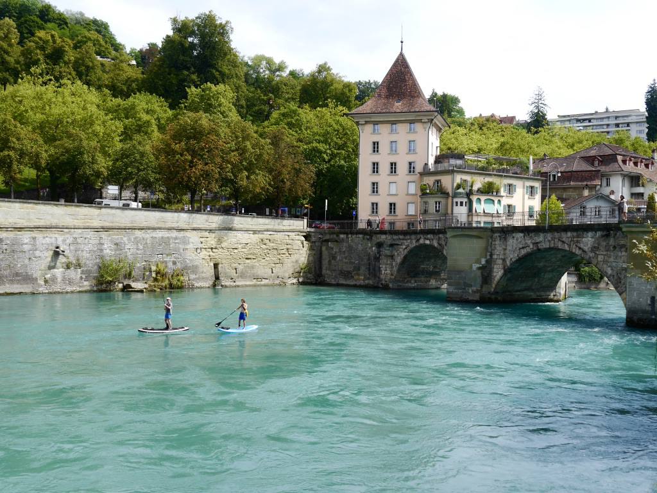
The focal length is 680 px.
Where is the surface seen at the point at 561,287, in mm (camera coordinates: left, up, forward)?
(-14558, -2543, 42562)

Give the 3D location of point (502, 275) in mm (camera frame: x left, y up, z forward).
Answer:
(-9724, -1630, 38062)

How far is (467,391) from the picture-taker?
62.0ft

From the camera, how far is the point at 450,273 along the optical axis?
40.5 meters

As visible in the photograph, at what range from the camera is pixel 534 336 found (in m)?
28.1

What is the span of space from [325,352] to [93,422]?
10.0 meters

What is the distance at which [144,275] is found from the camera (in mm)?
42438

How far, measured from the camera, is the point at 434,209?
50406mm

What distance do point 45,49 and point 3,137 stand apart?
29804 millimetres

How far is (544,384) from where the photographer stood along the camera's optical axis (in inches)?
786

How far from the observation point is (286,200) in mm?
58094

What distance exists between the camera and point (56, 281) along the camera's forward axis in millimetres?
38844

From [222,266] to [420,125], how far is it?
1842 cm

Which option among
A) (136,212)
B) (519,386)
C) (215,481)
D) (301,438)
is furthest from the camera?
(136,212)

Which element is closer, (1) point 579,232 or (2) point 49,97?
(1) point 579,232

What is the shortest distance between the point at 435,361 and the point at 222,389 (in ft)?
25.4

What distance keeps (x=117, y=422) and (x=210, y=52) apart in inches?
2629

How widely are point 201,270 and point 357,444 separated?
1266 inches

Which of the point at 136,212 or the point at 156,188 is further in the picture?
the point at 156,188

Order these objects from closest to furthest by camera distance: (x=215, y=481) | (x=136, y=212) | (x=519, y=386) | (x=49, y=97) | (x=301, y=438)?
(x=215, y=481), (x=301, y=438), (x=519, y=386), (x=136, y=212), (x=49, y=97)

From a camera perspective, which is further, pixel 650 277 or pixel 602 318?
pixel 602 318

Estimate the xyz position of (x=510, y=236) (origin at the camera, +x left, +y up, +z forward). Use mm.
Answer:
(-9953, 544, 37312)

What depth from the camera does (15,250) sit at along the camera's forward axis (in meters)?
37.2
